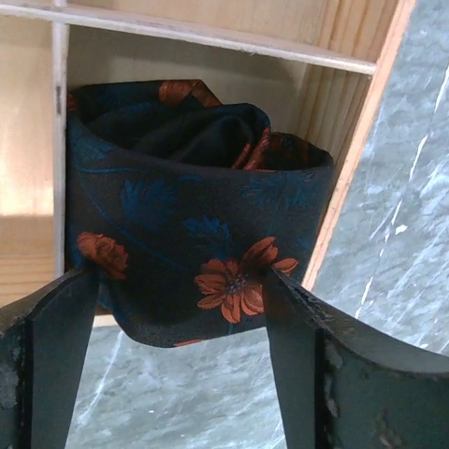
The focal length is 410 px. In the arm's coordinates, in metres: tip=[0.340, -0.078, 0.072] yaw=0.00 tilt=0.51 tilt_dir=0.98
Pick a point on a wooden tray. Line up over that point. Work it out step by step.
Wooden tray: pixel (352, 131)
Going straight down, the gripper lands at: (177, 274)
Offset right in the image ~ 0.073 m
Offset up in the image ~ 0.046 m
Image right, in the arm's axes = (cos(yaw), sin(yaw)) = (cos(0.00), sin(0.00)) = (1.000, 0.000)
Image up, in the arm's axes = (-sin(yaw), cos(yaw)) = (0.000, 1.000)
Move = offset right * image right + offset up * image up = 0.073 * (1.000, 0.000) + 0.046 * (0.000, 1.000) = (0.073, 0.046) m
Target = tip + move = (0.340, -0.078) + (0.073, 0.046) = (0.413, -0.032) m
Distance to move = sqrt(0.073**2 + 0.046**2) = 0.086 m
Already lined up (within 0.02 m)? 0.086 >= 0.02, so no
